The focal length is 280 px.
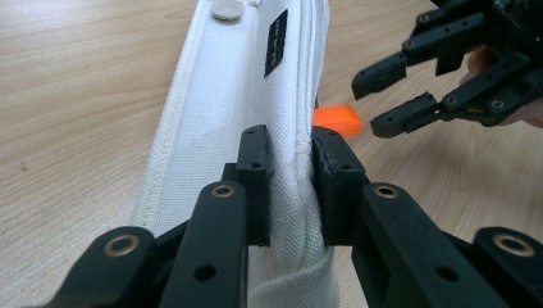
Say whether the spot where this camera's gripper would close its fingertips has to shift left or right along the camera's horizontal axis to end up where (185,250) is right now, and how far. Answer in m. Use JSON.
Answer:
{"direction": "left", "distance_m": 0.027}

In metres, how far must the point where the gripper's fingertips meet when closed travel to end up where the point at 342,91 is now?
0.18

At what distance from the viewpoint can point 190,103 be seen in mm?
192

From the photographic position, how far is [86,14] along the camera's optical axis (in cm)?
21.0

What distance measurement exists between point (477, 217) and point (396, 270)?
254mm

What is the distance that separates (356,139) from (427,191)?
78mm

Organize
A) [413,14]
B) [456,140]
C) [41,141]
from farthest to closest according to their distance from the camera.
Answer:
[413,14] > [456,140] > [41,141]

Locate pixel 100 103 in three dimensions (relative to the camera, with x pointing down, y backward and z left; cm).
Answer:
(-3.3, -17.8, 11.0)

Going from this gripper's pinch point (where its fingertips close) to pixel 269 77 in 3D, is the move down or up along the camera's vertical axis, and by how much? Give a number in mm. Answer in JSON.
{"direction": "up", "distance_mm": 38}

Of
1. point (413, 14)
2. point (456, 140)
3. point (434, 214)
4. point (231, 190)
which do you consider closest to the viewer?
point (231, 190)

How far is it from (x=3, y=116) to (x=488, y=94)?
27.9 cm

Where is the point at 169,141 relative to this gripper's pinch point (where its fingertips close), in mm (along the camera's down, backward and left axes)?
(-10, -63, 74)

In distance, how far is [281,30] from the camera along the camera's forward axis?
0.474ft

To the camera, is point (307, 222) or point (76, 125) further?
point (76, 125)

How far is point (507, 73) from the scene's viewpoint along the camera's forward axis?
0.16 metres

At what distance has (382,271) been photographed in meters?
0.07

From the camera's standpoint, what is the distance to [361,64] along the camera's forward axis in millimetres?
308

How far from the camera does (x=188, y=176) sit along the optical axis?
16.8 cm

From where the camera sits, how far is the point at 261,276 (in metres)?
0.10

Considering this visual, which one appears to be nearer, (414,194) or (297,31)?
(297,31)

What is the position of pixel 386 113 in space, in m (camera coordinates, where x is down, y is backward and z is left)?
(-0.027, -0.184, -0.076)

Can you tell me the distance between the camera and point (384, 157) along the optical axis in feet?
0.81

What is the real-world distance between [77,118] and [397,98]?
0.951 feet

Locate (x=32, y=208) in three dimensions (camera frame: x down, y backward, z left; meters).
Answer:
(0.027, -0.138, 0.120)

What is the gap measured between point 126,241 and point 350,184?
0.195ft

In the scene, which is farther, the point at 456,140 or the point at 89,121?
the point at 456,140

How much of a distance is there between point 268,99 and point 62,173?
0.12 m
